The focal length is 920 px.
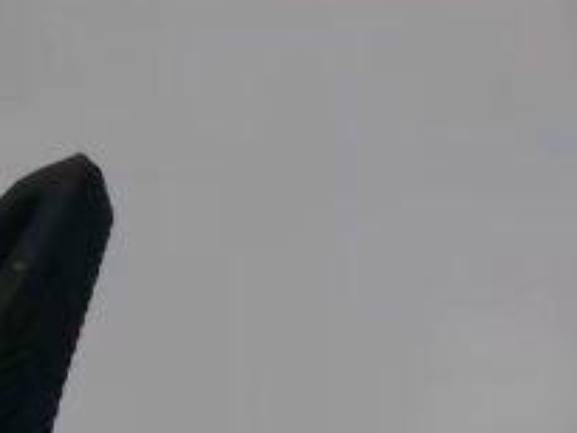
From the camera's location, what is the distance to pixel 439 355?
0.917 feet

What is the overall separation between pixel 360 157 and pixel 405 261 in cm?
5.5

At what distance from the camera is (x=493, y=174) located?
1.113 ft

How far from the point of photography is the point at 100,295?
0.983ft

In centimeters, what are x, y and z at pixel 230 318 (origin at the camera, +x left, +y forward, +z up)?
(1.7, 29.1, -3.2)

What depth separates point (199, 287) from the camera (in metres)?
0.300

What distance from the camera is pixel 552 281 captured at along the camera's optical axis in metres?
0.300

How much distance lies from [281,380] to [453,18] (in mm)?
213

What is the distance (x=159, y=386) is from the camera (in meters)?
0.273

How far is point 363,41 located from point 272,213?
11.4 centimetres

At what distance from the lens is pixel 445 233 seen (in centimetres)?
31.7

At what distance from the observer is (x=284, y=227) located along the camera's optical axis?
319 millimetres

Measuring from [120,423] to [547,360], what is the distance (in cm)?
12.8

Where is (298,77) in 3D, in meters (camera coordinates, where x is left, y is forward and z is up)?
(-0.005, 0.382, 0.057)

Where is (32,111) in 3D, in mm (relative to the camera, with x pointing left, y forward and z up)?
(96, 365, 40)

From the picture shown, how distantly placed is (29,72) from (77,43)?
26 mm

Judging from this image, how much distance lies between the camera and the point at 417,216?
1.060 ft
